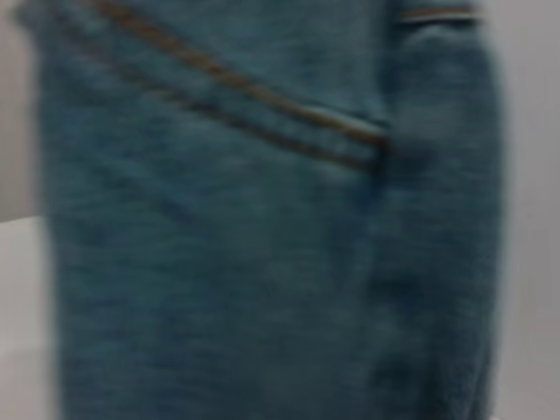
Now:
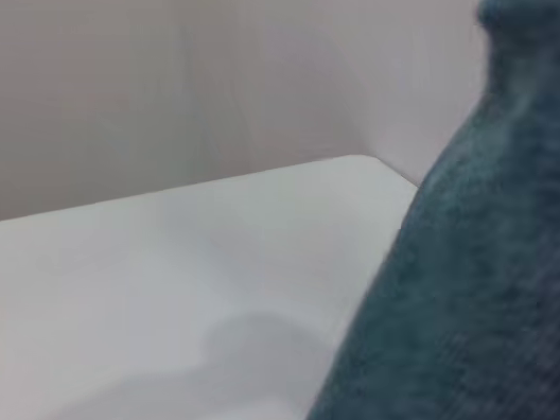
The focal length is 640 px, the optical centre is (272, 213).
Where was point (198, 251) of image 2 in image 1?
out of view
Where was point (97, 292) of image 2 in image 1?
out of view
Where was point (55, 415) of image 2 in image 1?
out of view
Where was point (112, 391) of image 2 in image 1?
out of view
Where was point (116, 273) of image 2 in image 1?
out of view
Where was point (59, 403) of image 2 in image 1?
out of view
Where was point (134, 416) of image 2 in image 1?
out of view
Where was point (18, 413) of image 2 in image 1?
out of view
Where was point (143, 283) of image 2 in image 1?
out of view
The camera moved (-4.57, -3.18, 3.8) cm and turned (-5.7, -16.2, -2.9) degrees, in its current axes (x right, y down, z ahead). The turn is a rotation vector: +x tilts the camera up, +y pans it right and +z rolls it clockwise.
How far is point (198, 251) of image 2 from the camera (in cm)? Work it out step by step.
Same point in image 1: out of view, so can't triangulate
Depth by eye ≈ 53.3 cm
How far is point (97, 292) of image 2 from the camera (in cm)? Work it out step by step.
Same point in image 1: out of view, so can't triangulate
Depth by eye ≈ 48.1 cm
